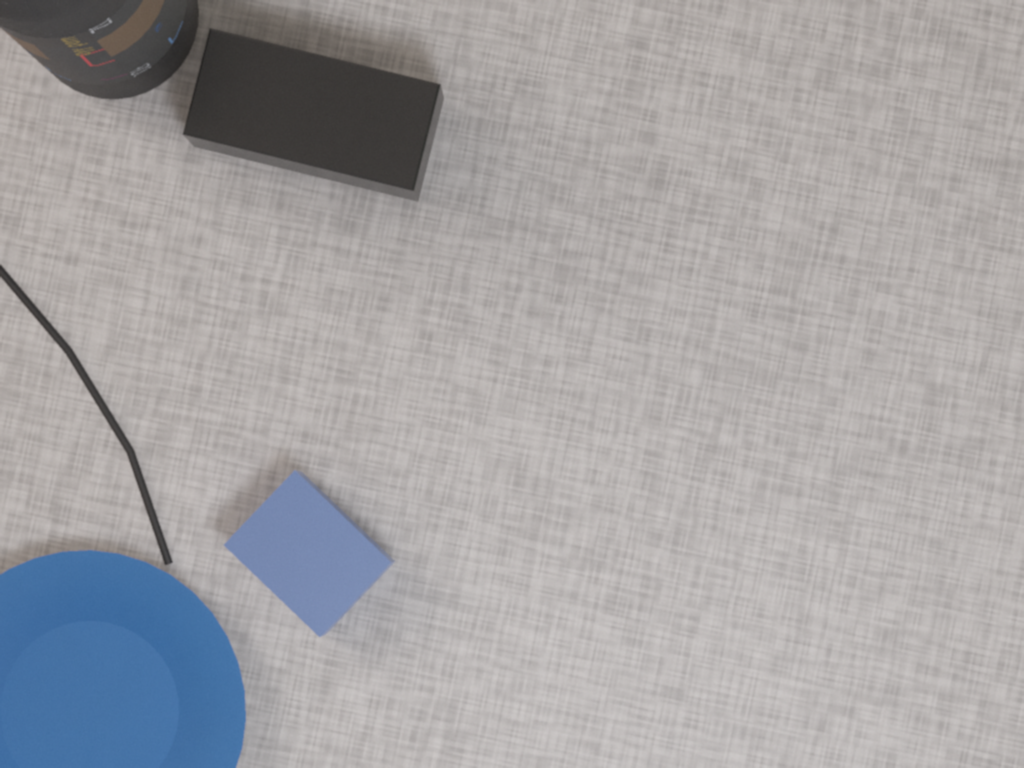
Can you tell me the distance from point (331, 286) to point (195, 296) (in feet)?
0.198

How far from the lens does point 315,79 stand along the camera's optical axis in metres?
1.136

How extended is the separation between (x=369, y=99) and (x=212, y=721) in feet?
0.908

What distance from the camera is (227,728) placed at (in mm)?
1146

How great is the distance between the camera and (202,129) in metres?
1.136

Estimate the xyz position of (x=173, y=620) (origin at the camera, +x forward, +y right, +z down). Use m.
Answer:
(1.152, -0.147, 0.103)

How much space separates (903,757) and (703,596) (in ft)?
0.366

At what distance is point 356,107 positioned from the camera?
1.135 metres

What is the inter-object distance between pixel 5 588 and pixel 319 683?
14.2 centimetres

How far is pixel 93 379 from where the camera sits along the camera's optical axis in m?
1.171

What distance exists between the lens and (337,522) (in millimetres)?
1135

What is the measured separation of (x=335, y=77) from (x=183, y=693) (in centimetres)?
27.5

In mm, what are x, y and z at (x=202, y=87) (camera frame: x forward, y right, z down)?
(1137, -132, -127)

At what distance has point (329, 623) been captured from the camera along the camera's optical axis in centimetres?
113.3

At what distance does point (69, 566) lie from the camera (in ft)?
3.773

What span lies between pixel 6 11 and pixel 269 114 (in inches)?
6.75

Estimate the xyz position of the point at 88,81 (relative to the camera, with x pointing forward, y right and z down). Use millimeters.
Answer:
(1130, -180, -129)

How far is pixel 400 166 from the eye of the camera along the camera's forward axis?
113.4 cm
